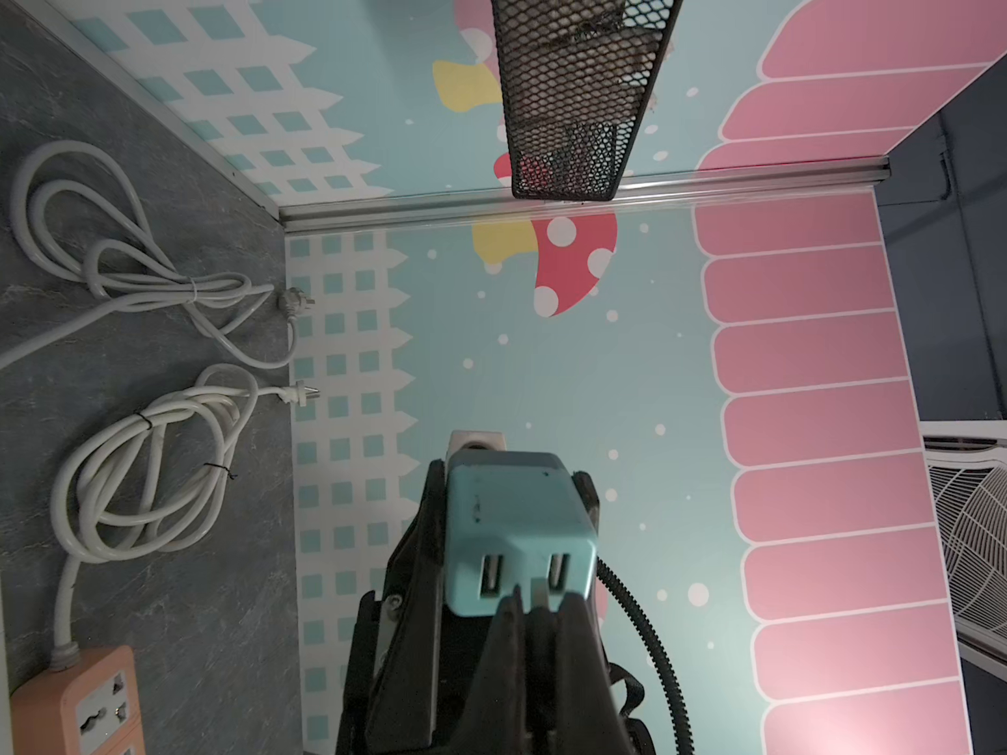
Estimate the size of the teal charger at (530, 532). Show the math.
Real span ≈ 4.1 cm
Opposite edges: (445, 532), (596, 532)
Apparent span = 596 − 445 = 151 px
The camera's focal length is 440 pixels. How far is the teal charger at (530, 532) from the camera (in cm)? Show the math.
Distance from the camera = focal length × real span ÷ apparent span = 440 × 4.1 ÷ 151 = 11.9 cm
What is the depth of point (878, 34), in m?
0.468
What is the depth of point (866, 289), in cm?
69.1
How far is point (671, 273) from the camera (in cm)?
69.3
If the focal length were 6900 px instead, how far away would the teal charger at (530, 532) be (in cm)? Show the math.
Distance from the camera = focal length × real span ÷ apparent span = 6900 × 4.1 ÷ 151 = 187.4 cm
